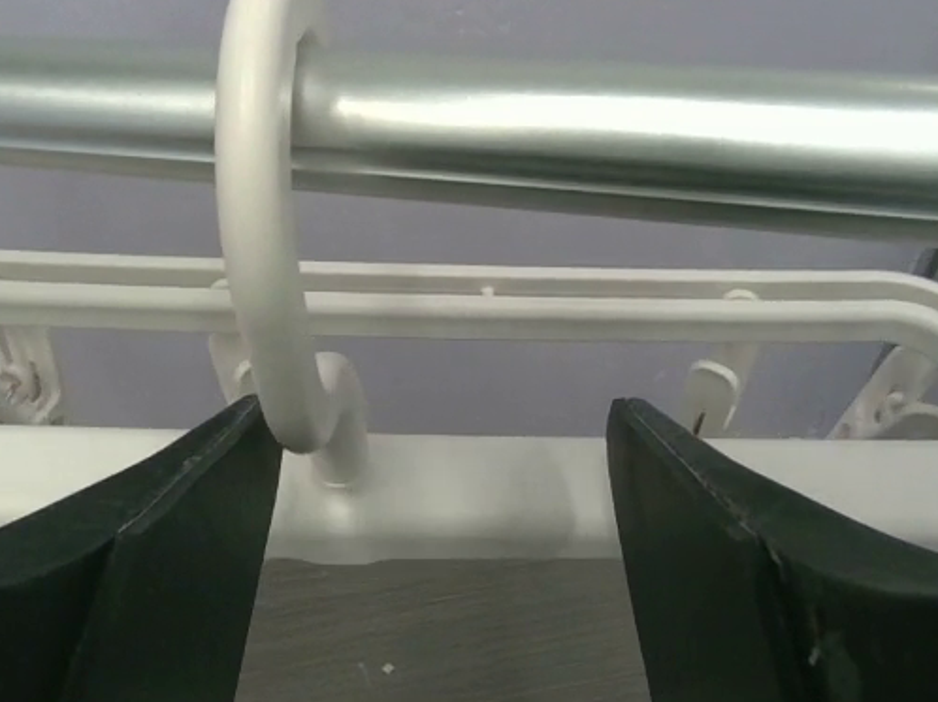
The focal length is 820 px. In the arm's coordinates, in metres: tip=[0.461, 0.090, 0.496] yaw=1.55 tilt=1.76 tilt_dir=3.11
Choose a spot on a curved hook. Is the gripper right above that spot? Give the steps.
Curved hook: pixel (313, 401)
Going straight down, the gripper lands at: (447, 491)
Offset right in the picture ~ -0.018 m
Offset up in the picture ~ -0.015 m, ignoring height (the point only appears above the landing spot because of the viewpoint)
Picture right, in the arm's axes = (cos(yaw), sin(yaw)) = (cos(1.55), sin(1.55)) = (0.021, 1.000)
Picture up, in the arm's axes = (-sin(yaw), cos(yaw)) = (-1.000, 0.021)
Move = offset right * picture right + offset up * picture up = -0.018 * (0.021, 1.000) + (-0.015) * (-1.000, 0.021) = (0.015, -0.018) m
Target = tip + move = (0.461, 0.090) + (0.015, -0.018) = (0.476, 0.072) m
Distance to move = sqrt(0.015**2 + (-0.018)**2) = 0.023 m
Lined up (within 0.02 m)? 0.023 >= 0.02, so no
